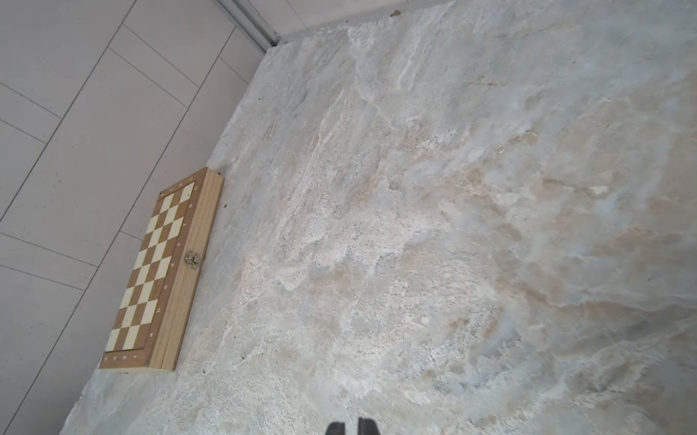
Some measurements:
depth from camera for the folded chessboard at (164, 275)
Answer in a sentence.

I'd estimate 40.7 centimetres.

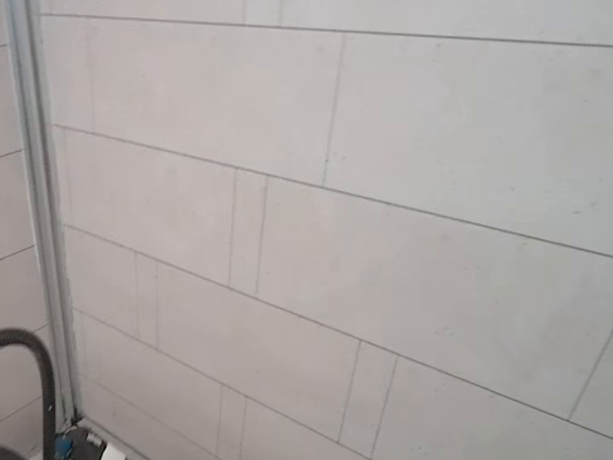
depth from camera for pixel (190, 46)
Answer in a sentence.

I'd estimate 61.1 centimetres.

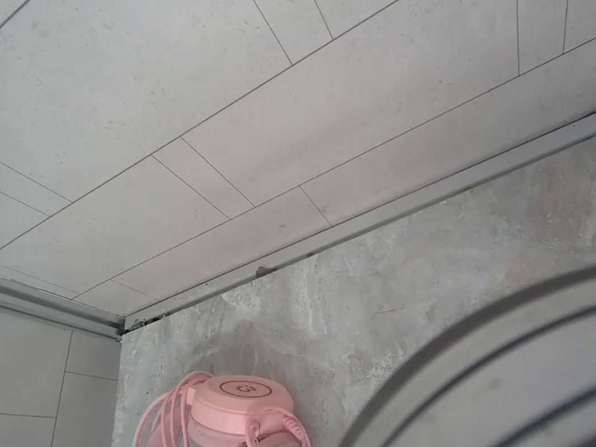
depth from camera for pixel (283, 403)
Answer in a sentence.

I'd estimate 35.1 centimetres.

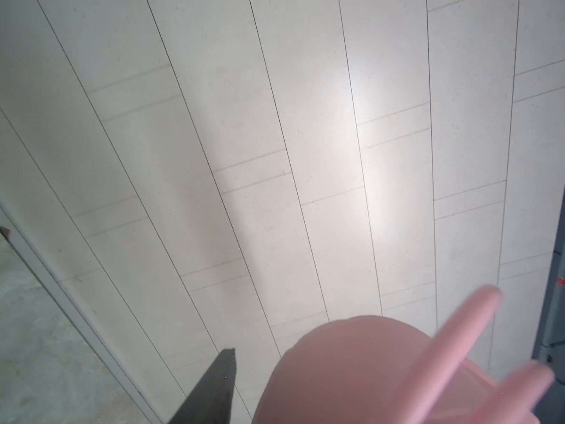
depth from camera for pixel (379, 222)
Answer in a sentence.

I'd estimate 44.9 centimetres.

